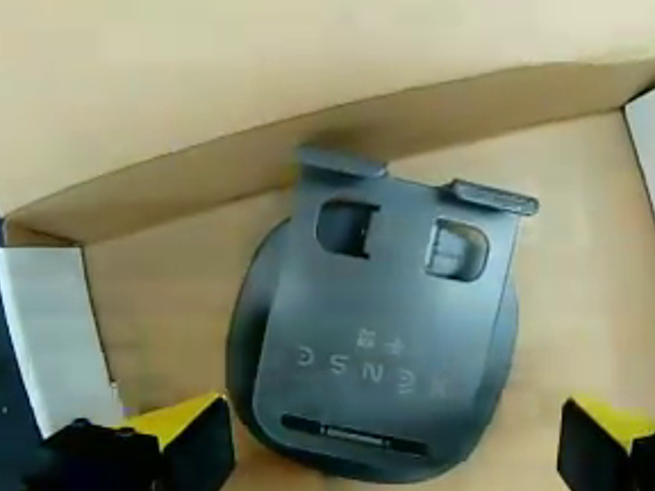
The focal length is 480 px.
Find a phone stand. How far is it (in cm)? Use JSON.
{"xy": [376, 358], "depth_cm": 11.5}
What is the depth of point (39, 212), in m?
0.100
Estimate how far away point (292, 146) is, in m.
0.111
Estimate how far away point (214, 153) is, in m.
0.103
